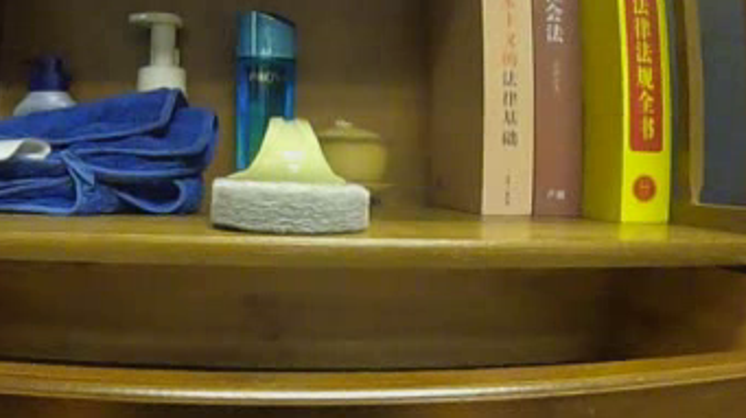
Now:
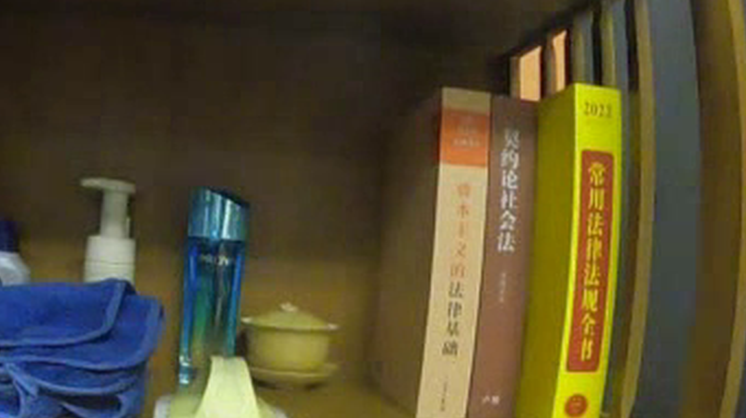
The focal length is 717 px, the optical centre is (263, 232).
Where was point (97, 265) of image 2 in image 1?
[149, 86]
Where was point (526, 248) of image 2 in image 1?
[575, 40]
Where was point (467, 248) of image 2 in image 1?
[516, 38]
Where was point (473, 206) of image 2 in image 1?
out of view
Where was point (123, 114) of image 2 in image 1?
out of view
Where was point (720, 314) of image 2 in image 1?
out of view
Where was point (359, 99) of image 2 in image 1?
out of view
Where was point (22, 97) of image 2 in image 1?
out of view
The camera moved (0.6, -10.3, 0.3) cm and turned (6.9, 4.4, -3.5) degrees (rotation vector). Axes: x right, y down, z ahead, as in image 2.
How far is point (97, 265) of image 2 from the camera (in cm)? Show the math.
Match in image 1: (149, 86)
Lens distortion: too large to triangulate
Depth by eye: about 63.2 cm
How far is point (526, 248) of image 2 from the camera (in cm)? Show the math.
Match in image 1: (575, 40)
Lens distortion: too large to triangulate
Depth by eye: about 52.5 cm
